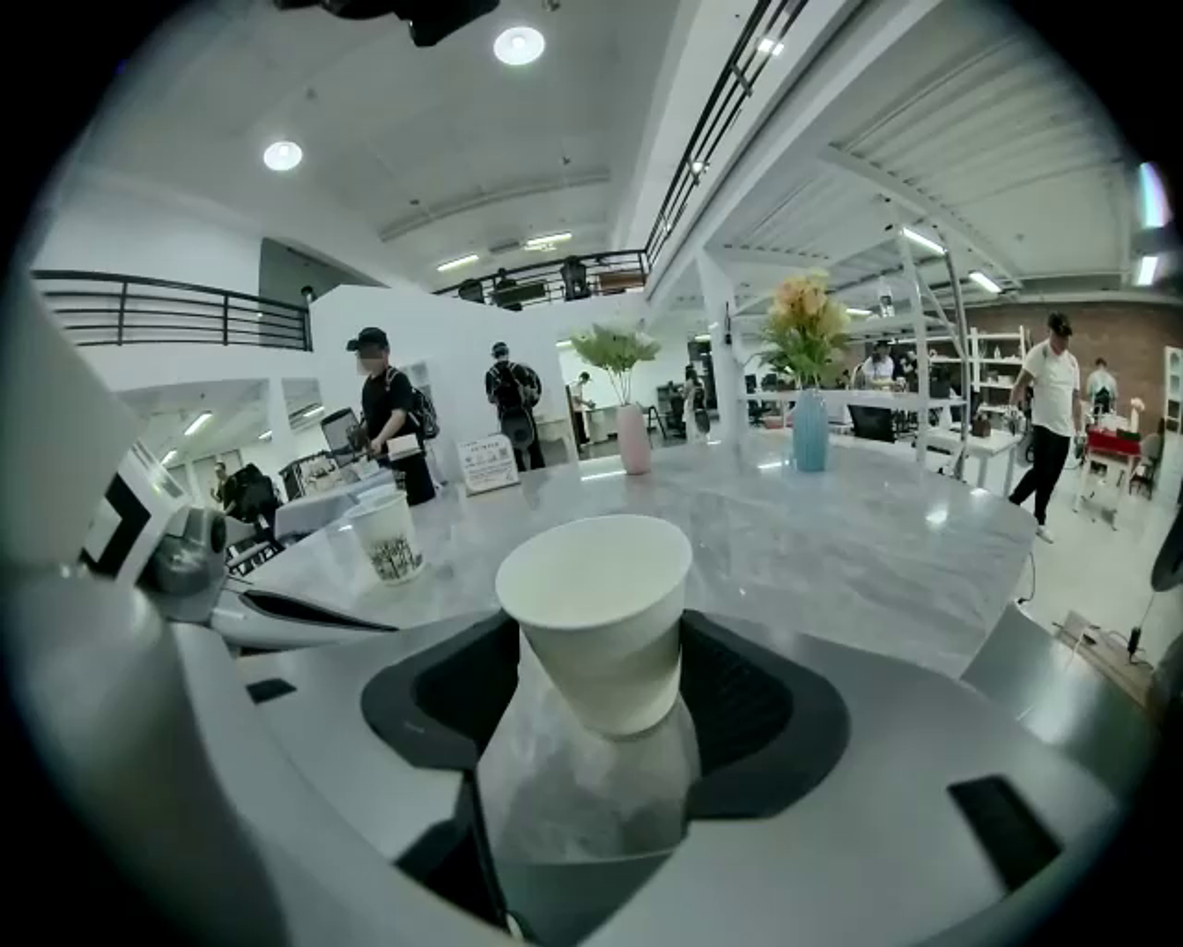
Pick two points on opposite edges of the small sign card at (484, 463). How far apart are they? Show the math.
Real size ≈ 11.8 cm
Edges: (462, 469), (514, 457)
Size in the image = sqrt((514 - 462)^2 + (469 - 457)^2) = 53 px
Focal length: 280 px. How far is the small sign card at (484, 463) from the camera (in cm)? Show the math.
Distance from the camera = focal length * real size / size in the image = 280 * 11.8 / 53 = 62.3 cm
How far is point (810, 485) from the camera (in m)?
0.33
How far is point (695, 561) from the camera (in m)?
0.23
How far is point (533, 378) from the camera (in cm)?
326.3
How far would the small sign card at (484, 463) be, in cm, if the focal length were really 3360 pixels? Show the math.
Distance from the camera = focal length * real size / size in the image = 3360 * 11.8 / 53 = 748.1 cm
